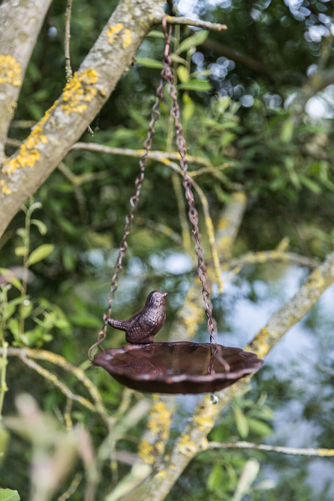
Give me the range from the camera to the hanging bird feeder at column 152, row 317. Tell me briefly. 0.986m from the camera.
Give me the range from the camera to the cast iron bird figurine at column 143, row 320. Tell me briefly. 0.986m from the camera.
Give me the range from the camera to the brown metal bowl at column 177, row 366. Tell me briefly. 0.970m from the camera.
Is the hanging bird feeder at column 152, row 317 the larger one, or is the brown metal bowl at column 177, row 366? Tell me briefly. That's the hanging bird feeder.
